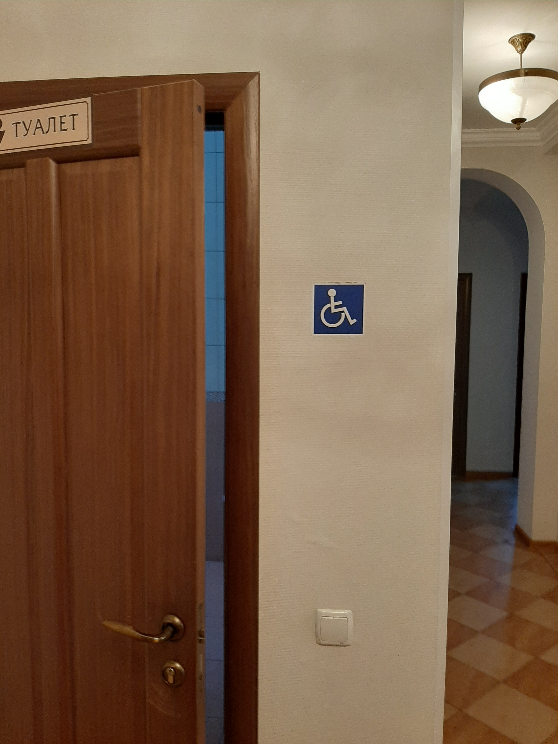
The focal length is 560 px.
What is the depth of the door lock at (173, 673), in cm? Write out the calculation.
Opposite edges: (173, 660), (173, 685)
Physical size ~ 4.8 cm
Size in the image = 685 - 660 = 25 px
Depth = focal length * physical size / size in the image = 560 * 4.8 / 25 = 107.5 cm
